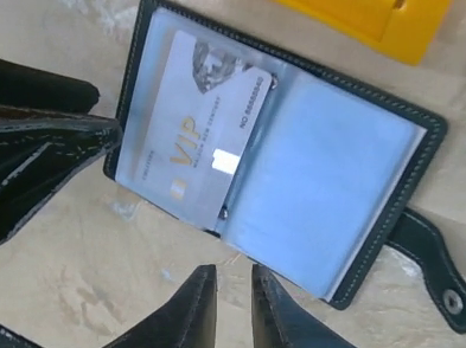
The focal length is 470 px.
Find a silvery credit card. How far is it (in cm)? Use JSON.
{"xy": [211, 91], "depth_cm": 22.0}
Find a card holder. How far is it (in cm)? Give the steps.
Position in the image: (275, 153)
Endpoints: (120, 99), (438, 232)
Apparent span = sqrt((438 - 120)^2 + (232 - 99)^2) = 345 px
Real span ≈ 17.1 cm
Depth = focal length * real span / apparent span = 470 * 17.1 / 345 = 23.3 cm
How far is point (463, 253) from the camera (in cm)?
20.4
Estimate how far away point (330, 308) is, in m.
0.241
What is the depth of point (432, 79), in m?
0.189
